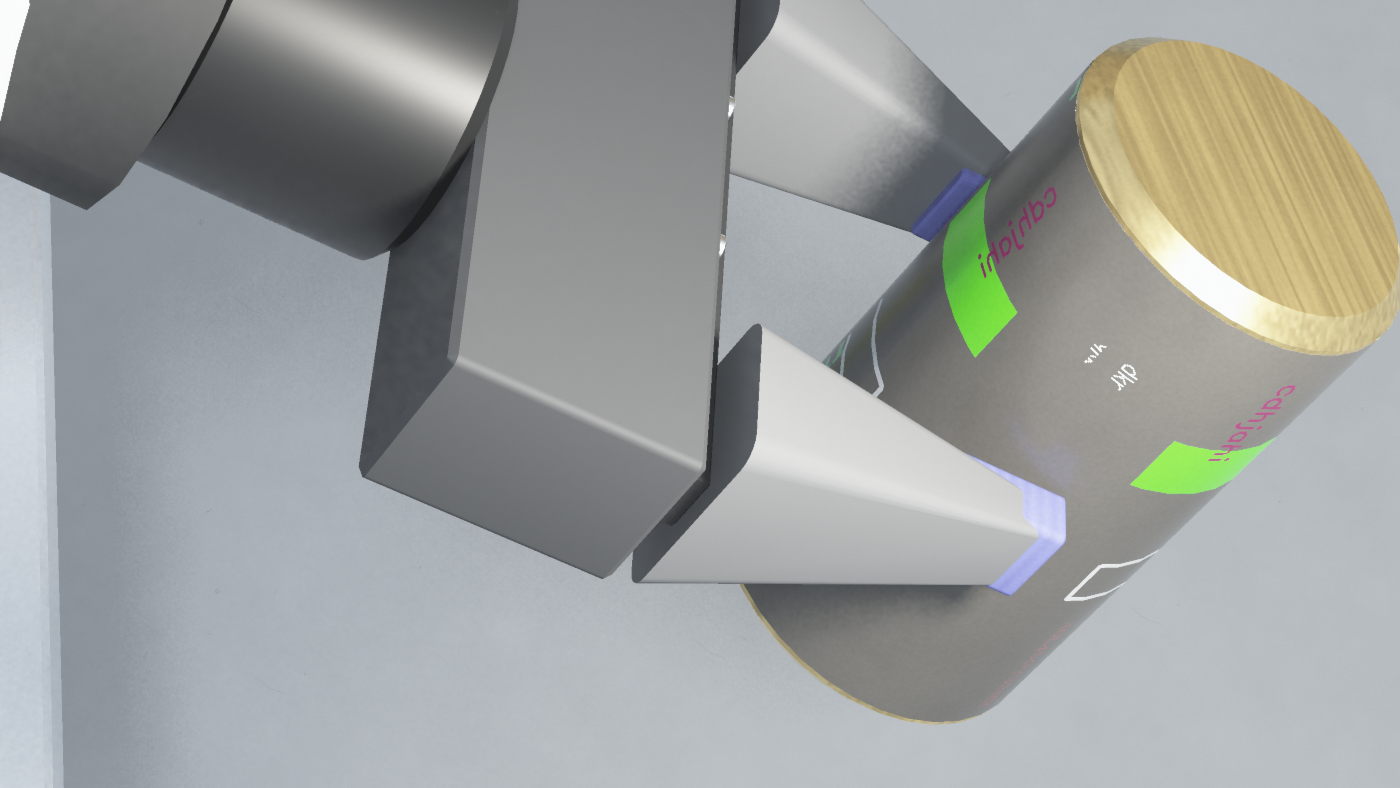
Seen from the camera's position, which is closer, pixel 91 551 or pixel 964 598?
pixel 964 598

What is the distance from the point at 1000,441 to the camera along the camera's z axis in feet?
2.223

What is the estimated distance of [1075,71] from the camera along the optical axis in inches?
75.80

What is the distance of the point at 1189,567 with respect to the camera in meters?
1.793

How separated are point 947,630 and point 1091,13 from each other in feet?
4.150

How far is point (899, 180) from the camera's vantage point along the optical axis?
72.3 centimetres

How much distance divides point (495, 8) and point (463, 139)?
0.022 meters

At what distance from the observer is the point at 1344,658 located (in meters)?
1.772

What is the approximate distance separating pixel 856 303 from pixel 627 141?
1198 millimetres

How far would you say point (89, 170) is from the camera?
63.0cm

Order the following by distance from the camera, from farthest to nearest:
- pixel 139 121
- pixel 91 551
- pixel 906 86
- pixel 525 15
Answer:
1. pixel 91 551
2. pixel 906 86
3. pixel 525 15
4. pixel 139 121

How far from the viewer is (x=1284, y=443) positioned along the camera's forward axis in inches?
71.89

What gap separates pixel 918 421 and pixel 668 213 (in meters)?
0.062

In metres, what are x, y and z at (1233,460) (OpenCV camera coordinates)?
(0.090, 0.011, 0.681)

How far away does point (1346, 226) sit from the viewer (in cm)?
67.5

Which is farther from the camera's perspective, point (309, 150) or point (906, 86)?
point (906, 86)

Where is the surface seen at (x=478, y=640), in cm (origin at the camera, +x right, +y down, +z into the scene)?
(-9.6, 10.7, 176.7)
